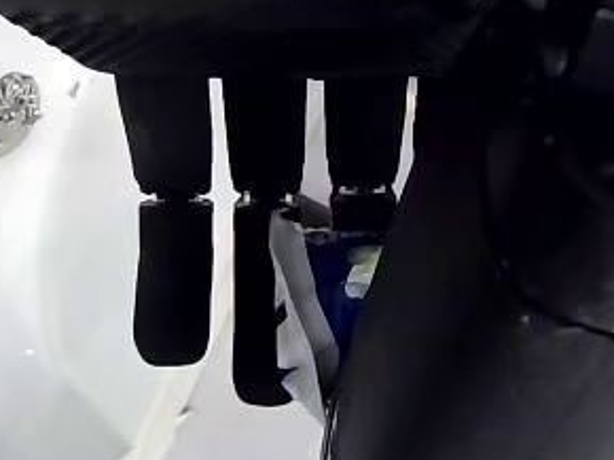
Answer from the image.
From the lens, the spot at <106, 177> is about 46.0 centimeters away.
From the camera's viewpoint, the farther of the spot at <53, 363> and the spot at <373, 359> is the spot at <53, 363>.
Weighing the spot at <60, 452> against the spot at <221, 60> for camera distance, the nearer is the spot at <221, 60>.
Looking at the spot at <159, 62> and the spot at <164, 344>, the camera sits closer to the spot at <159, 62>.
